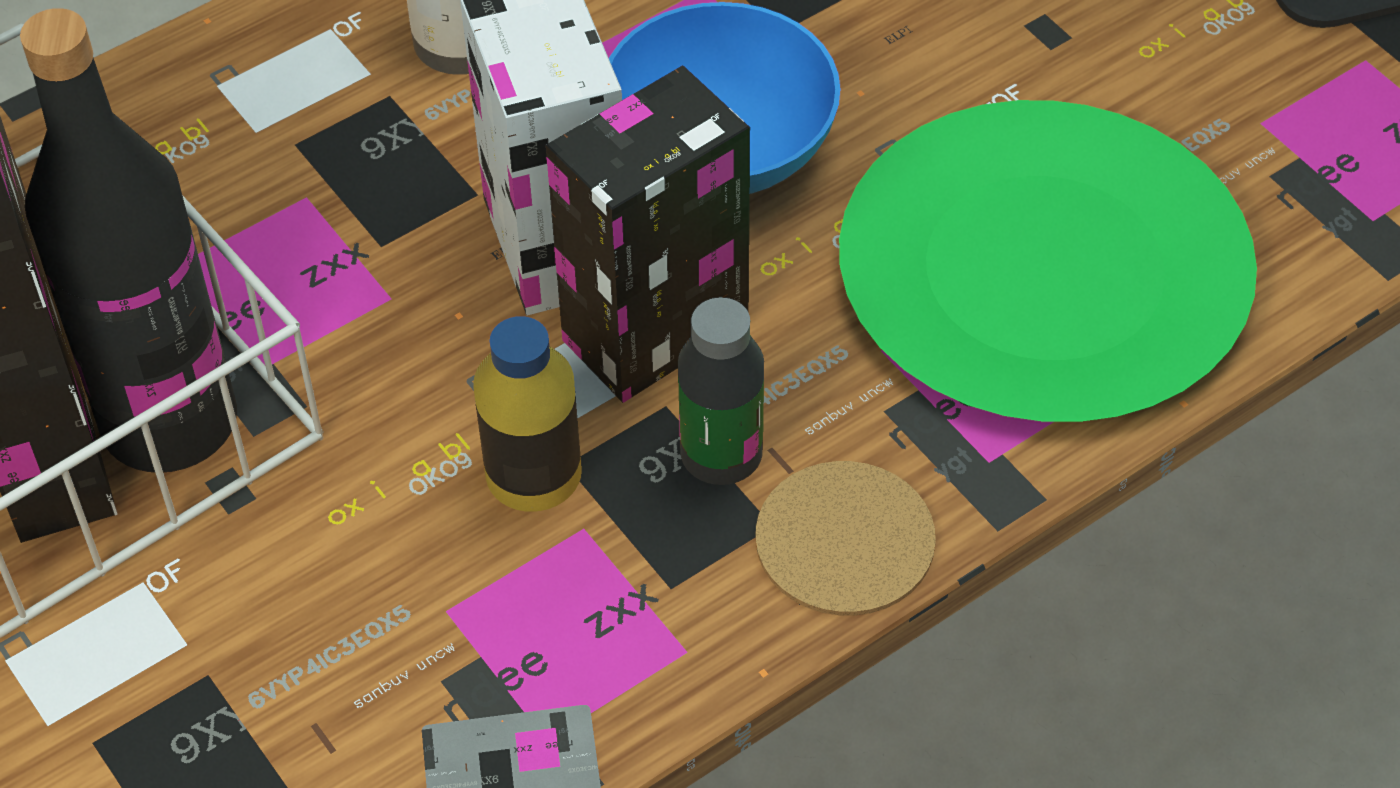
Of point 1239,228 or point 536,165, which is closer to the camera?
point 536,165

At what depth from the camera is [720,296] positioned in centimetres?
142.3

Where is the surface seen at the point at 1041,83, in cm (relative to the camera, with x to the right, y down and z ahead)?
(20.7, -18.9, 157.1)

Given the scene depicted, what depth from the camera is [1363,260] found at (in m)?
1.49

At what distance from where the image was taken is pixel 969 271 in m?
1.48

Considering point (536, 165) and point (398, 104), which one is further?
point (398, 104)

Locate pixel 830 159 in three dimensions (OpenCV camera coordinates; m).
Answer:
(0.078, -0.139, 1.536)

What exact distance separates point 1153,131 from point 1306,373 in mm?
175

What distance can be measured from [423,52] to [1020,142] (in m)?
0.37

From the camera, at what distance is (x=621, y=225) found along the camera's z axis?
1313 mm

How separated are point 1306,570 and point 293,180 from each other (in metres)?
1.19

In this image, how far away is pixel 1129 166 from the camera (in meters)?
1.52

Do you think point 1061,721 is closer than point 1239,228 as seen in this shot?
No

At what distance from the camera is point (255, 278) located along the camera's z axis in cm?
135.5

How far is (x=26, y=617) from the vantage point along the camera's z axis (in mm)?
1346

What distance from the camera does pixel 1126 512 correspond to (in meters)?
2.40

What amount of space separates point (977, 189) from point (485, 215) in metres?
0.29

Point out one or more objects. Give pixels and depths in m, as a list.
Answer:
- bottle (527,418): 1.322 m
- box (648,226): 1.329 m
